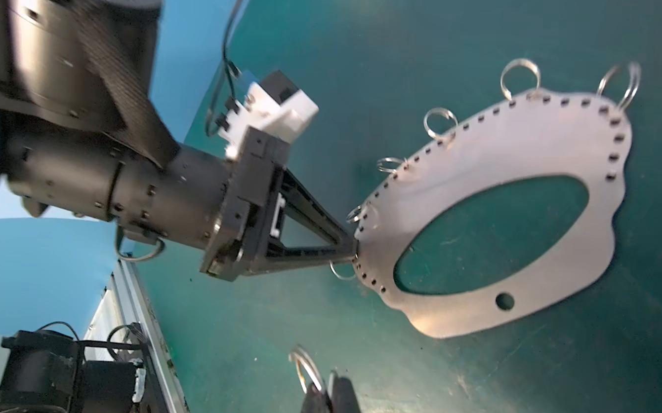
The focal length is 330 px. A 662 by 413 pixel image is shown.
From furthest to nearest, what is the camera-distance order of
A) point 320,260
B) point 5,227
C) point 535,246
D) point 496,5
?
point 5,227 > point 496,5 > point 320,260 > point 535,246

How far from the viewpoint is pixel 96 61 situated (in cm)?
13.8

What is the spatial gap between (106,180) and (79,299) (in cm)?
61.3

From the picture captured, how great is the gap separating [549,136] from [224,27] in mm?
610

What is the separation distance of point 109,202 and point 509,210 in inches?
8.63

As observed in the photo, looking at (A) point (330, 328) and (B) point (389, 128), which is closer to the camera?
(A) point (330, 328)

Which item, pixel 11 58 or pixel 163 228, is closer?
pixel 11 58

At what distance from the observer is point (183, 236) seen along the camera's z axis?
186 mm

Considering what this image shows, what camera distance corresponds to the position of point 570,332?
0.156 m

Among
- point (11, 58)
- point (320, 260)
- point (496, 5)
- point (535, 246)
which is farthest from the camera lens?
point (496, 5)

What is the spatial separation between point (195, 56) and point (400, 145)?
0.514 m

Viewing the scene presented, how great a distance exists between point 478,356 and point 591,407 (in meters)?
0.047

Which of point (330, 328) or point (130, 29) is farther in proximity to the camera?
point (330, 328)

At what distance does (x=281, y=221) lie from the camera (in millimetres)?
197

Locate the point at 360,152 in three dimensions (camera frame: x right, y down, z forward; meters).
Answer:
(0.025, -0.044, 0.286)

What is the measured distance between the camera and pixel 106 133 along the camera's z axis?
0.162 metres

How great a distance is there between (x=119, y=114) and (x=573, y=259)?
228 millimetres

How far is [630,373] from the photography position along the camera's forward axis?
139mm

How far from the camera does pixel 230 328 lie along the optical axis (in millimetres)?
330

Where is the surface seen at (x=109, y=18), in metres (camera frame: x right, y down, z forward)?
(-0.090, -0.071, 0.132)

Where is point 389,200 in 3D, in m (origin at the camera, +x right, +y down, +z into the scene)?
(0.043, -0.005, 0.248)

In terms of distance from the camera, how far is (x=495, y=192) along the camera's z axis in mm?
199

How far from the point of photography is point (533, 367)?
0.525 feet
